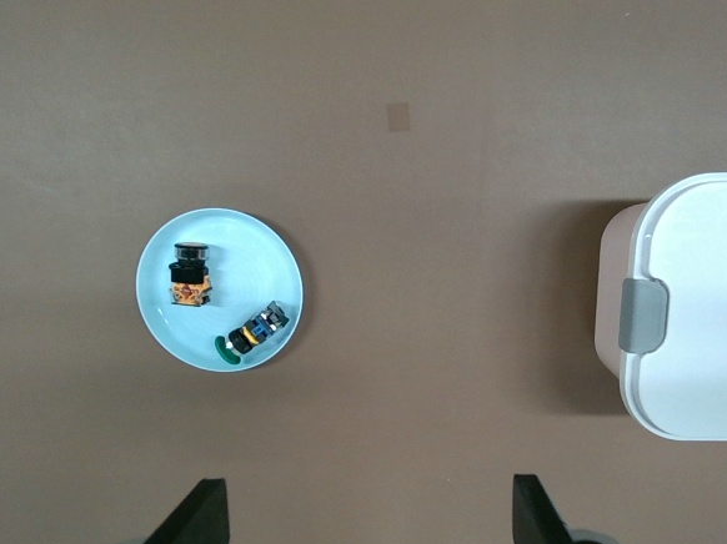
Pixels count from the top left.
Along the tool's pointing axis, how far past the tip is the orange switch located at (190, 277)? Use centimetres. A rough figure will do. Just the number.
Answer:
36
what's the forward distance to the blue plate located at (235, 290) from the fingertips along the gripper's pointing direction
Use centimetres. A rough figure will do. Just the number.
Answer:
39
Right or left: which way to slide the gripper toward the orange switch located at (190, 277)?
Answer:
left
Based on the wrist camera, what up or down move of the end effector aligns it with the blue plate located at (235, 290)? Use centimetres. A rough figure will do.
Answer:
4 up
In this wrist-cam shot, is the blue plate located at (235, 290) on the left or the right side of the fingers?
Answer:
left
